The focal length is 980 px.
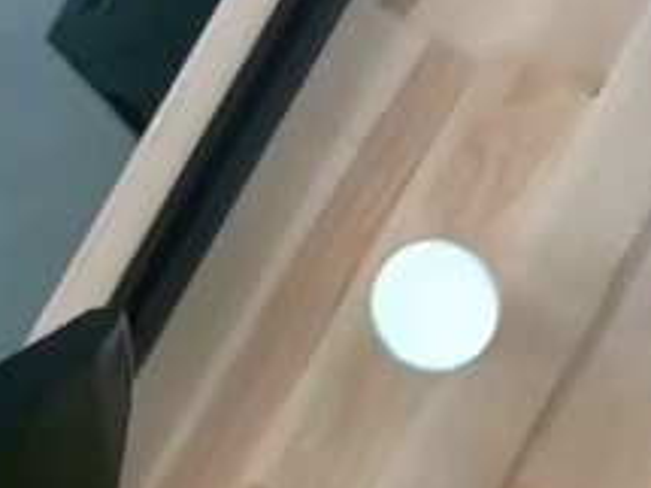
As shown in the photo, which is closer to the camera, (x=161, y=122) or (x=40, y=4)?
(x=161, y=122)

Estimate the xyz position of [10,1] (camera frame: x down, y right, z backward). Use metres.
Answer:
(-0.321, -0.417, -1.275)

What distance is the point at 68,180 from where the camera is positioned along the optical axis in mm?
1269

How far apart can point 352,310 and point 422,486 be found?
0.228 feet

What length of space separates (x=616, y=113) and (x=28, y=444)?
1.047 feet

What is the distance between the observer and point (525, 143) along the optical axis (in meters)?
0.36

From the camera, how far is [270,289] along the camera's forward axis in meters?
0.38

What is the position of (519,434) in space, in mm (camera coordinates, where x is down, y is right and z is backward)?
(70, 71, -366)

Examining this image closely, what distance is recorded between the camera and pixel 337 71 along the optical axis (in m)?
0.37

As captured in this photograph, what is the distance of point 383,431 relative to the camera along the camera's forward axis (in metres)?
0.37

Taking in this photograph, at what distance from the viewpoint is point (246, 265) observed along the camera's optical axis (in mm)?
376

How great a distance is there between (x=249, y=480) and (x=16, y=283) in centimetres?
97.6

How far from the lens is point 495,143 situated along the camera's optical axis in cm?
36.6

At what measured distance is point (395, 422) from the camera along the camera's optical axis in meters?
0.37

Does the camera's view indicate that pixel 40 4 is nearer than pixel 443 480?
No

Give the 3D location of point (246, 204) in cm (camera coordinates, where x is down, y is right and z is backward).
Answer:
(-1.5, -3.0, -37.5)

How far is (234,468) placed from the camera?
0.38 m

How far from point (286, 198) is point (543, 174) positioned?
0.10 metres

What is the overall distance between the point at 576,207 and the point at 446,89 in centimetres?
6.5

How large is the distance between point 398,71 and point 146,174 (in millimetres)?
103

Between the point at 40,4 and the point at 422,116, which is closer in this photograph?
the point at 422,116
